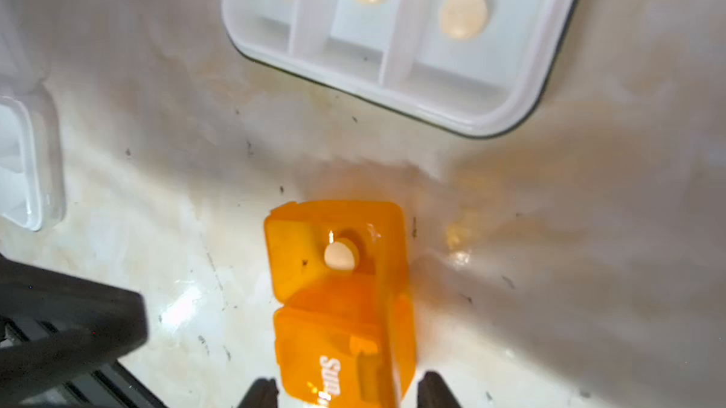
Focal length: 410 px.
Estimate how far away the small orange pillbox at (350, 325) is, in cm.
12.5
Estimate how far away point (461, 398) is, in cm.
12.9
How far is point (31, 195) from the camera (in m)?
0.217
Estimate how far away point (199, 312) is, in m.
0.187
